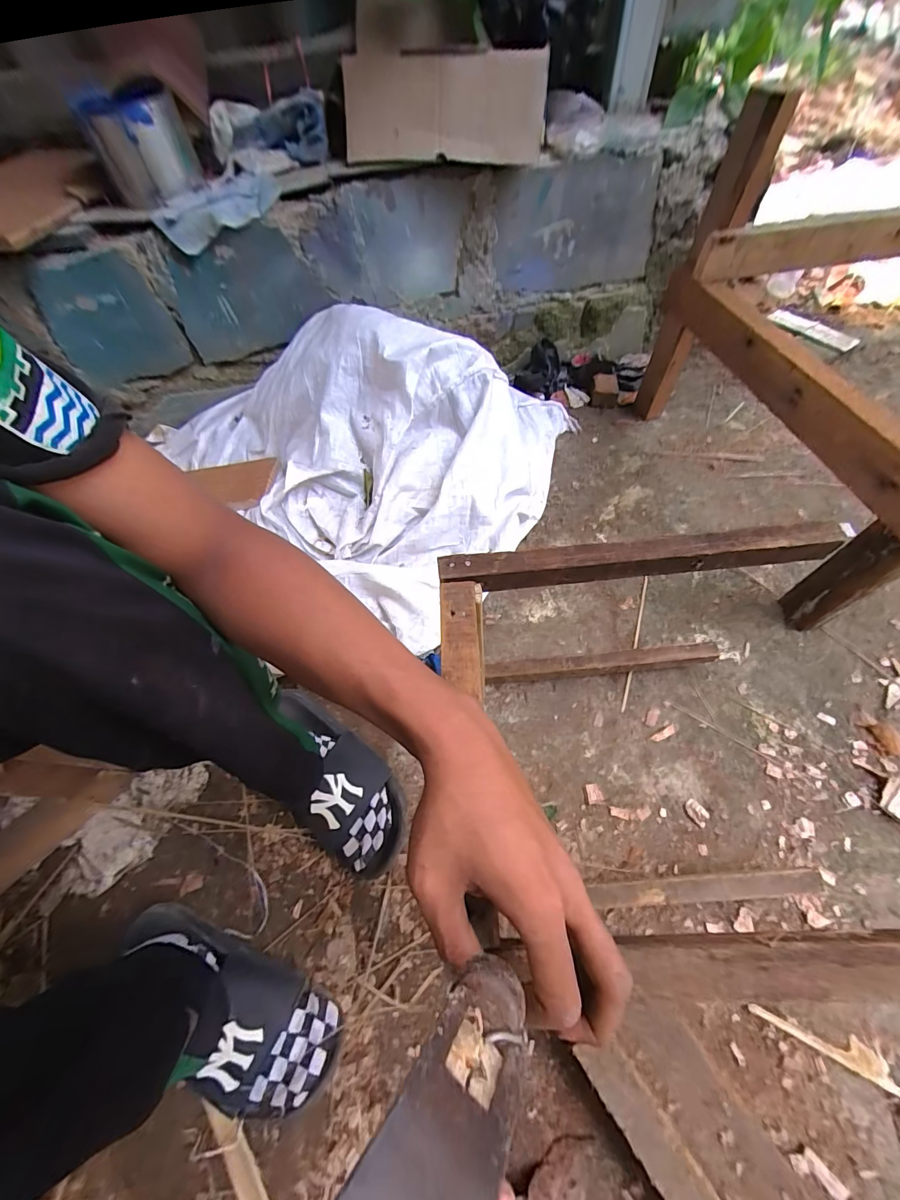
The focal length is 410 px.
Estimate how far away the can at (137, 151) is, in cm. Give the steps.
Opposite edges: (95, 90), (156, 208)
Real size ≈ 22.1 cm
Size in pixels = √((156 - 95)² + (208 - 90)²) = 133 px
Depth = focal length × real size / size in pixels = 410 × 22.1 / 133 = 68.1 cm
